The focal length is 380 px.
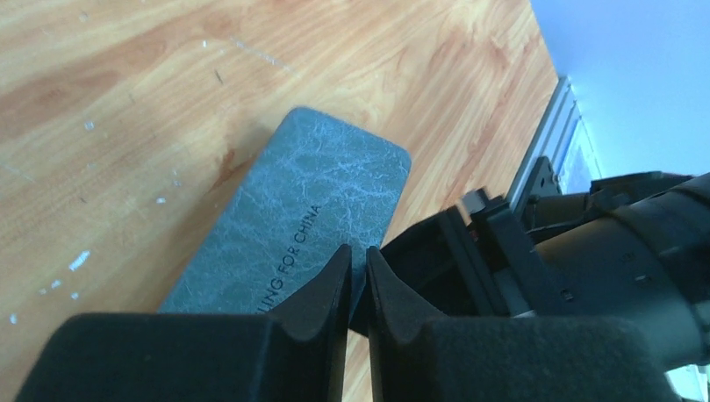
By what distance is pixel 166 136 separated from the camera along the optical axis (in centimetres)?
17.3

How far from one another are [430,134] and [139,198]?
0.746 ft

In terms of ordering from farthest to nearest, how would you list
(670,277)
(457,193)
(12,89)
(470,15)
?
(470,15), (457,193), (12,89), (670,277)

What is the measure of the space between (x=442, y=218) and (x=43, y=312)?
0.15 meters

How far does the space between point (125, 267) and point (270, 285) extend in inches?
2.58

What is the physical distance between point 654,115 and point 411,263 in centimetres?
61.9

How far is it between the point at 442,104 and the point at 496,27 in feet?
0.57

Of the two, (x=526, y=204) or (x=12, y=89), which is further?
(x=526, y=204)

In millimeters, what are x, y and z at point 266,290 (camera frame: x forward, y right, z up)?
(141, -33, -33)

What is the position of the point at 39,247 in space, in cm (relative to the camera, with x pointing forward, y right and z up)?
(13.8, -11.6, -1.7)

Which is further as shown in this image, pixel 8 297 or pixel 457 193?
pixel 457 193

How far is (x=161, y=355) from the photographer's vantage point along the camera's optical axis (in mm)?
32

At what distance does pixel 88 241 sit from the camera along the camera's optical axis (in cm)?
14.8

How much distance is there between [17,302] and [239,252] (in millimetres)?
77

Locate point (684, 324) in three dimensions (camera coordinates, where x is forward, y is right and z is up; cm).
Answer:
(11.4, 10.1, -3.8)

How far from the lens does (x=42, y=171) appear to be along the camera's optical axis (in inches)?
5.56

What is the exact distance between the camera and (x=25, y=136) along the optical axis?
0.14 metres

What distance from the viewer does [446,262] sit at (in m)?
0.15

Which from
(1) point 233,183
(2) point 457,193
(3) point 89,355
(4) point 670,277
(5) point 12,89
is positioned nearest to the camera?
(3) point 89,355

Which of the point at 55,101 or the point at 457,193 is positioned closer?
the point at 55,101

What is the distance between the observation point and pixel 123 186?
0.522 feet

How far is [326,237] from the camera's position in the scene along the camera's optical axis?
0.15 metres

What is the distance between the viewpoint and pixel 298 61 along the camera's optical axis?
9.08 inches
